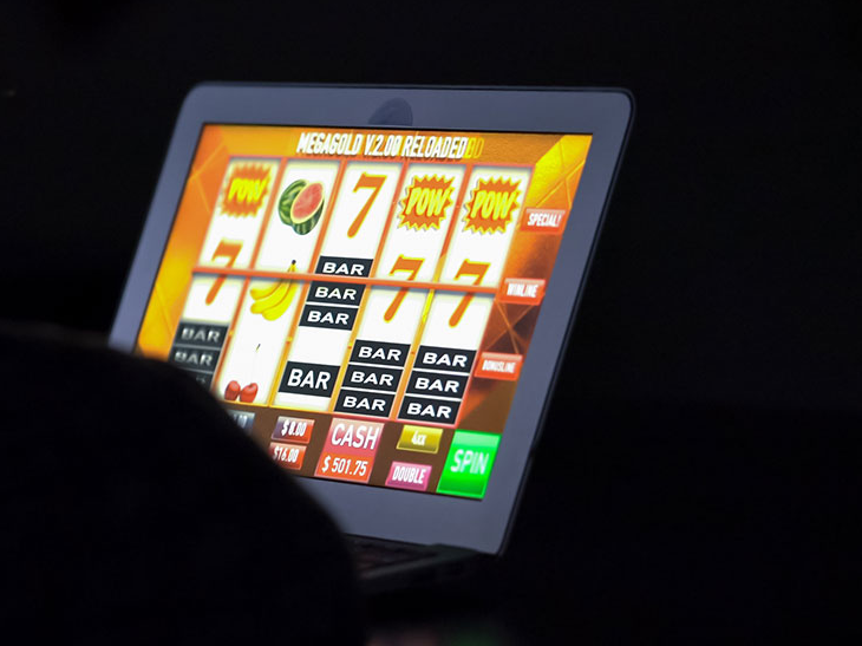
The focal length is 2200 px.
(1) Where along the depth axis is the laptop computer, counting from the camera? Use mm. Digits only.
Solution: 1047
